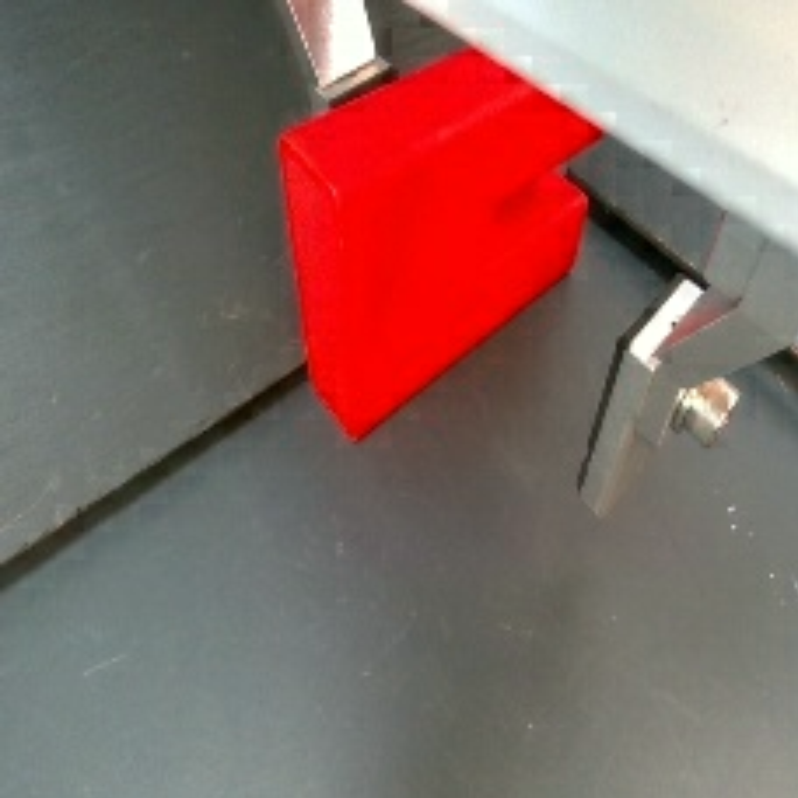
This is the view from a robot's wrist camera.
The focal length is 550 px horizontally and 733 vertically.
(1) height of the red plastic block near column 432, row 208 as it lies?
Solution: 0.063 m
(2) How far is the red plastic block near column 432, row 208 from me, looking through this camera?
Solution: 0.135 m
